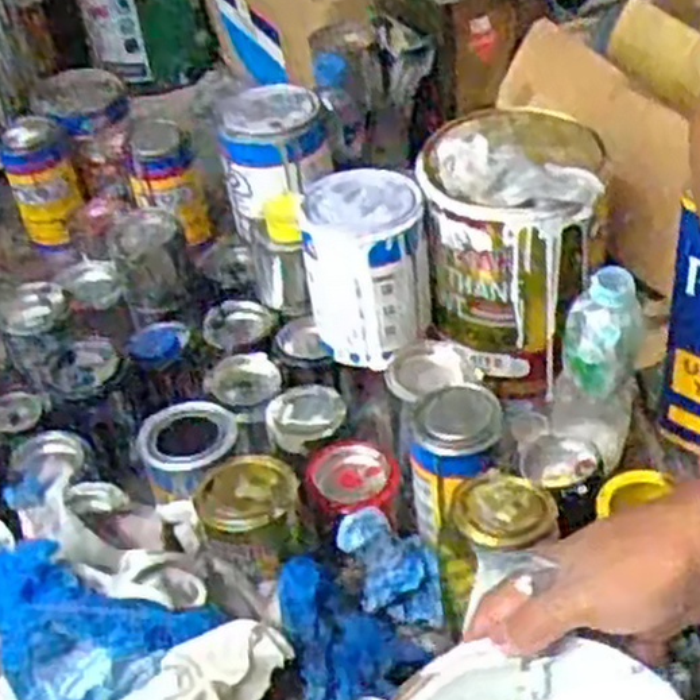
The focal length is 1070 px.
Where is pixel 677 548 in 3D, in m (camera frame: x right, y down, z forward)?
(0.144, 0.087, 0.464)

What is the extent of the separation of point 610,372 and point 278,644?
1.027 feet

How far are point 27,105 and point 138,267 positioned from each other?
1.235 ft

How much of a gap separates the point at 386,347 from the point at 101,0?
716mm

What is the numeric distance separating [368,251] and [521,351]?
0.580 ft

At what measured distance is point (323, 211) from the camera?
0.890 m

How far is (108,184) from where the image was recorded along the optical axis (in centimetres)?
115.5

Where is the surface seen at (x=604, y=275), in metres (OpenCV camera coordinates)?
(0.184, -0.054, 0.769)

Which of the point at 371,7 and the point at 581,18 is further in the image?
the point at 581,18

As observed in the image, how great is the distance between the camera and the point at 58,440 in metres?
0.896

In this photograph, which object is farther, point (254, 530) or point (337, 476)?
point (337, 476)

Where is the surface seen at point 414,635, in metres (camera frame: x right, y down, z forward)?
(0.049, 0.215, 0.796)

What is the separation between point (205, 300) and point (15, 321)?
0.561 ft

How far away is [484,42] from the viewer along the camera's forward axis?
1105mm

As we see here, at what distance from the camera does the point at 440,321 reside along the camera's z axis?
3.195 ft

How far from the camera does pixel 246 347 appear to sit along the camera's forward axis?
38.50 inches

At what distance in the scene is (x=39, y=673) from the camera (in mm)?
684

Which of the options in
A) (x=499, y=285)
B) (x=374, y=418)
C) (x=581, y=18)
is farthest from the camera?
(x=581, y=18)

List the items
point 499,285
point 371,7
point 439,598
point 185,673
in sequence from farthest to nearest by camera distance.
point 371,7, point 499,285, point 439,598, point 185,673

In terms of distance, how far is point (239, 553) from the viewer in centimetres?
74.7

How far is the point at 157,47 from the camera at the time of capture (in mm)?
1406

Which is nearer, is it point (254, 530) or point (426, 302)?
point (254, 530)

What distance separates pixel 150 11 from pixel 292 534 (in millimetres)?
874
